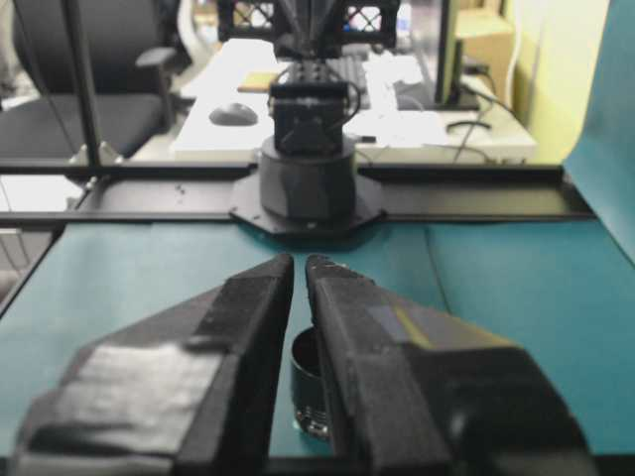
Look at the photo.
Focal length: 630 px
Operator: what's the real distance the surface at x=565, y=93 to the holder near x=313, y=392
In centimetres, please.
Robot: Roughly 152 cm.
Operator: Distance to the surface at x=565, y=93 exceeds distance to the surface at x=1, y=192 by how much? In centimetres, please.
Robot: 78 cm behind.
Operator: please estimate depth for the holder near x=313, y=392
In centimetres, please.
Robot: I'd say 46 cm.
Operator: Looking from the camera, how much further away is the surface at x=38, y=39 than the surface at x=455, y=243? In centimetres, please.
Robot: Close to 123 cm.
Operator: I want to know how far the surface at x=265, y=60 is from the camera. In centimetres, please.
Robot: The depth is 173 cm.
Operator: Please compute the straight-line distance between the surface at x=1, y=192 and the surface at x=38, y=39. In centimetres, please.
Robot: Just about 135 cm.
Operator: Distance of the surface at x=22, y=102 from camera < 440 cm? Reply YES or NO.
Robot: YES
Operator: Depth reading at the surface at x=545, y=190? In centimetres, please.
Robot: It's 93 cm away.
